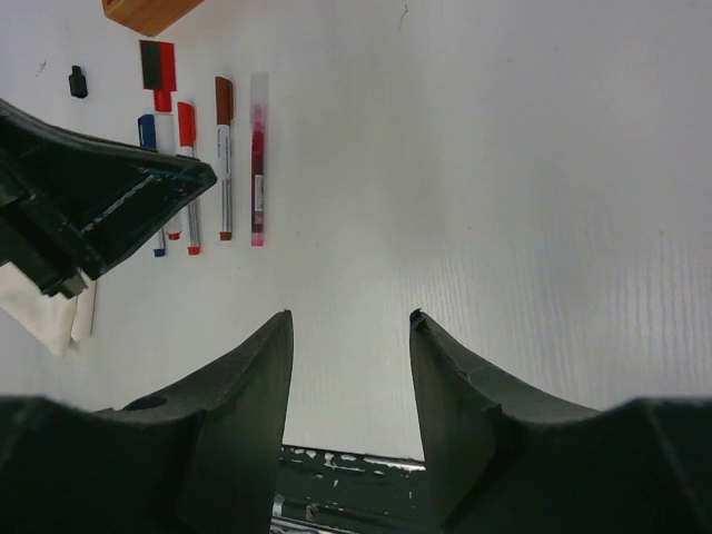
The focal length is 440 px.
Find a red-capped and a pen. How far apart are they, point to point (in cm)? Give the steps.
Red-capped: at (186, 111), depth ≈ 39.2 cm
Pen: at (224, 86), depth ≈ 36.7 cm
Difference across the image ≈ 4.4 cm
Depth difference = 39.2 − 36.7 = 2.5 cm
Straight-line distance = √(difference across the image² + depth difference²) = √(4.4² + 2.5²) = 5.1 cm
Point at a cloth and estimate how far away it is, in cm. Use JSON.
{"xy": [58, 319], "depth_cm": 48.9}
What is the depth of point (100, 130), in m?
0.47
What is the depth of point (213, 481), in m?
0.07
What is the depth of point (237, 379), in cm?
8.7
